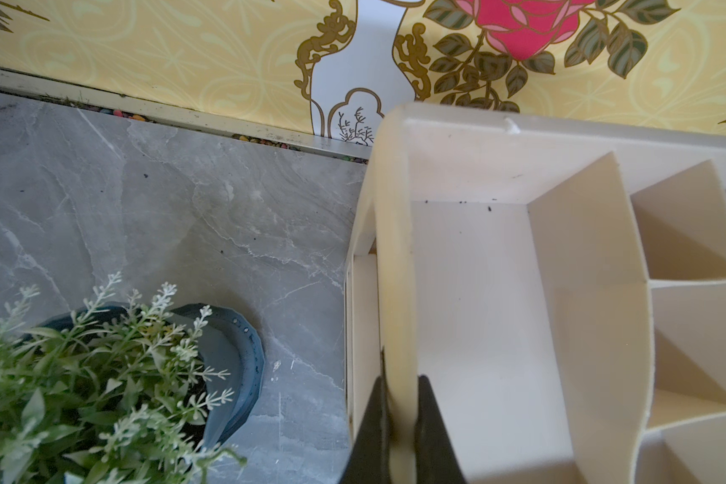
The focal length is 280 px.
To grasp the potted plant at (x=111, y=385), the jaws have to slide left.
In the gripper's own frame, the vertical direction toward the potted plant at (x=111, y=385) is down.
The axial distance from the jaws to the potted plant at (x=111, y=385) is 3.8 centimeters.
